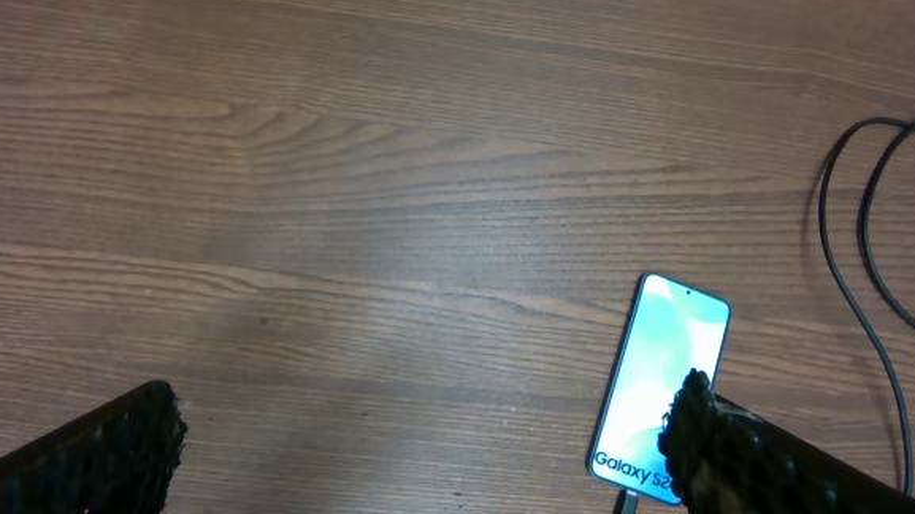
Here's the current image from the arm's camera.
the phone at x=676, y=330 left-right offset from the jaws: Right: 18.9 cm
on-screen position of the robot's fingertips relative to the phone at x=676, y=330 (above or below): Below
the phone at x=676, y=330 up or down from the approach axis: Down
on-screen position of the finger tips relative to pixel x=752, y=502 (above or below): Above
